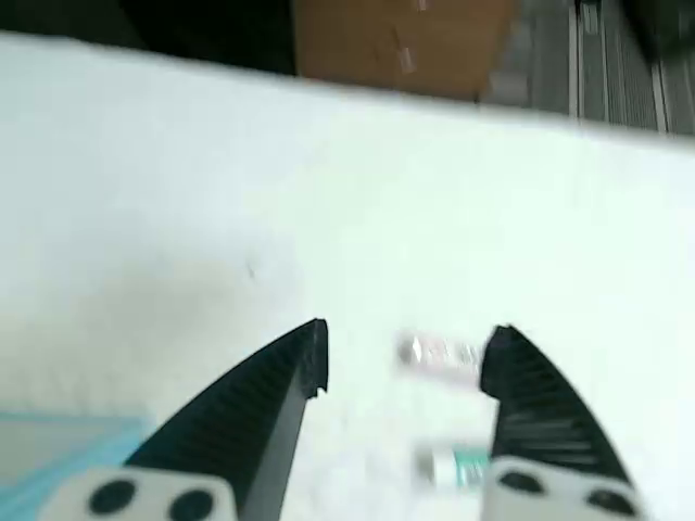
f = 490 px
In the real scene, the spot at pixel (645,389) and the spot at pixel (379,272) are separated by 18 centimetres, point to point.
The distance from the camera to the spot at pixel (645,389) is 31 centimetres.
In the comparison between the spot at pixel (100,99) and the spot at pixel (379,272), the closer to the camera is the spot at pixel (379,272).
